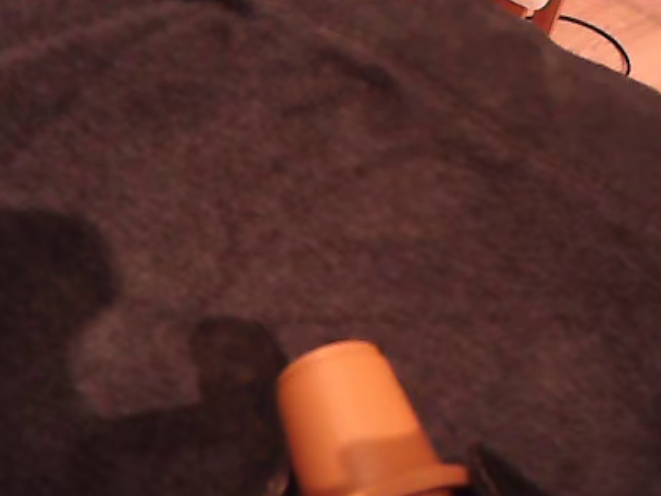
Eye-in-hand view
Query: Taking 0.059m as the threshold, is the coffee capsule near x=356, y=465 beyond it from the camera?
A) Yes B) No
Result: A
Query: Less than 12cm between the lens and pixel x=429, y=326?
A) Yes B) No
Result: B
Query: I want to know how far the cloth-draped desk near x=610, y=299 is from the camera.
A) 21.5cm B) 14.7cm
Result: A
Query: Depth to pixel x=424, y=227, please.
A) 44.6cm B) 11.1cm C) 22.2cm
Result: C
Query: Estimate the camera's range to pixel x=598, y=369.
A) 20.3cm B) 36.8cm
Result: A
